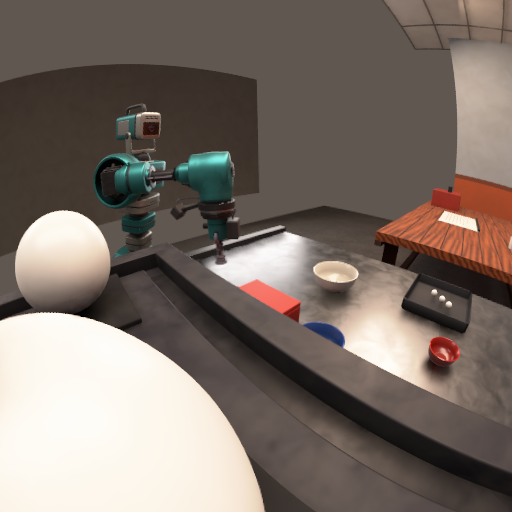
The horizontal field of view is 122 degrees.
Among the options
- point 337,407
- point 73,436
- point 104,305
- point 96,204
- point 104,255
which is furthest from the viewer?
point 96,204

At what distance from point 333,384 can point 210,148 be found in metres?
7.451

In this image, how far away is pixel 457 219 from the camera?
6.248ft

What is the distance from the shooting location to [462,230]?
5.115 ft

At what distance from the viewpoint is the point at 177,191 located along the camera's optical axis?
6406 mm

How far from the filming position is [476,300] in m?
0.530

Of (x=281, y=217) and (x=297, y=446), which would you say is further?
(x=281, y=217)

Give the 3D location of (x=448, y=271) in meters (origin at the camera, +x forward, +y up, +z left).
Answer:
(2.494, -0.207, -2.577)

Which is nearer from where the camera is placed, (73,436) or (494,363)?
(73,436)

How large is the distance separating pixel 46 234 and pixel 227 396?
0.205m

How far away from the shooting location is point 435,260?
282.6 centimetres

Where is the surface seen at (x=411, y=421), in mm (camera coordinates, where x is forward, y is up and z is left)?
(96, -97, -91)

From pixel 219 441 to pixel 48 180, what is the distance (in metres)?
6.469

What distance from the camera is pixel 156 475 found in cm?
2.7

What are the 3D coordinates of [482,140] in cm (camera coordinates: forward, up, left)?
(239.0, 192.6, -377.7)

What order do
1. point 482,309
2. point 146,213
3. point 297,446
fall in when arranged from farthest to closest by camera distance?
point 146,213
point 482,309
point 297,446

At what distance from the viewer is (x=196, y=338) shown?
20.4 centimetres

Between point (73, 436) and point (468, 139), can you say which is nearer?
point (73, 436)

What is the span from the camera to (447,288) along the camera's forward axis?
58.5 cm

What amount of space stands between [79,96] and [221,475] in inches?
267.24

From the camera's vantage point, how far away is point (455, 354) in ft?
1.133

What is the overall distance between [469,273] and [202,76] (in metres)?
7.858

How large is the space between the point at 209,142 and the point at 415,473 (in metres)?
7.533
